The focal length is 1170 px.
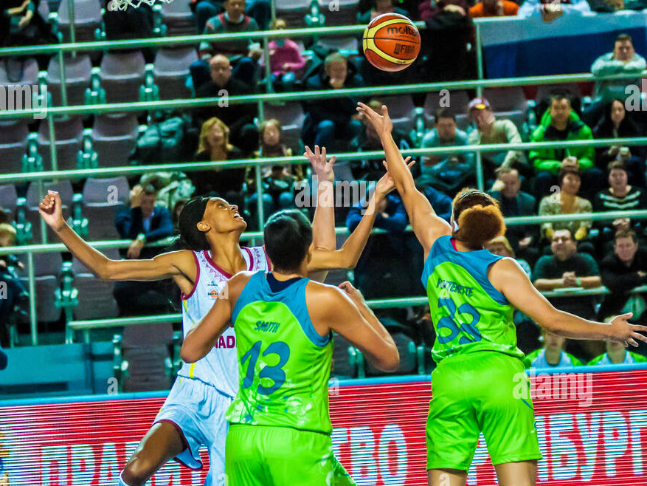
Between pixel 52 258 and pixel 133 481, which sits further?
pixel 52 258

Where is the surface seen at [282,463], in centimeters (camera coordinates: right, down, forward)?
(-17, 92, 491)

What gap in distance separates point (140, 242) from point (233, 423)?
14.6 ft

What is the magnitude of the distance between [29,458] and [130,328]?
2021mm

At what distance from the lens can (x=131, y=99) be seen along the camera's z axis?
37.3 feet

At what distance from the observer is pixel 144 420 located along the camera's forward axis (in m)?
7.53

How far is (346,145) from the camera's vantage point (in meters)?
10.1

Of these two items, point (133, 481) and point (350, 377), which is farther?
point (350, 377)

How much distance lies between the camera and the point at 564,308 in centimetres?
922

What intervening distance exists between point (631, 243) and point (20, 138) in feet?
18.9

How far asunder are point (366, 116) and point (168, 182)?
3.69 meters

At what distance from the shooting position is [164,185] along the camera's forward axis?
982 centimetres

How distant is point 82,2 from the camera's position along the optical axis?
12014mm

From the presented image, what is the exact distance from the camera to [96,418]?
24.8ft

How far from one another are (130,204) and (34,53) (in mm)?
2425

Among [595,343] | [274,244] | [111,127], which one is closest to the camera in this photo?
[274,244]

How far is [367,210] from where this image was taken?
6.06m

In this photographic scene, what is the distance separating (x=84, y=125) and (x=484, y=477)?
19.5 ft

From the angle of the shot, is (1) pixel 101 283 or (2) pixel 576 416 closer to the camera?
(2) pixel 576 416

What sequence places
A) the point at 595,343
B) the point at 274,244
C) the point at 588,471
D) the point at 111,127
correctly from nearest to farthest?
the point at 274,244, the point at 588,471, the point at 595,343, the point at 111,127

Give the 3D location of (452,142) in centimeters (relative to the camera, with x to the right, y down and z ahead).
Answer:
(111, -86, 1000)

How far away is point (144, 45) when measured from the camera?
11.3 meters

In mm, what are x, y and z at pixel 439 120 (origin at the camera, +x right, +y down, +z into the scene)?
(982, -1035, 9902)
